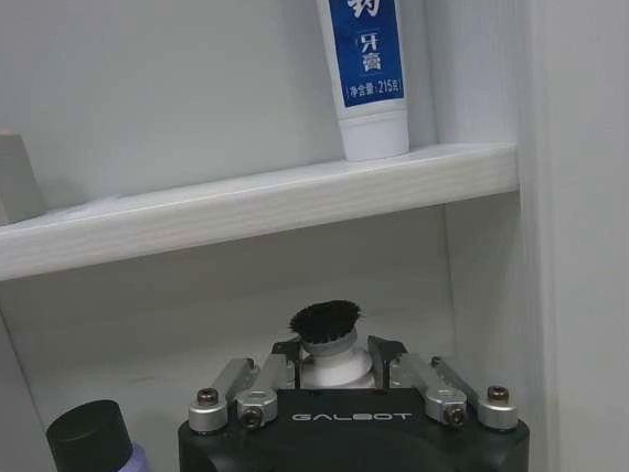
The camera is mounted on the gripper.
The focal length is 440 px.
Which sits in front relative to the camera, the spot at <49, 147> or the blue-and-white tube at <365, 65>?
The blue-and-white tube at <365, 65>
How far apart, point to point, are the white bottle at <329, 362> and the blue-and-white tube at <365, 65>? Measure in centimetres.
14.0 cm
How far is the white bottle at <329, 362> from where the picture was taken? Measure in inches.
8.3 in
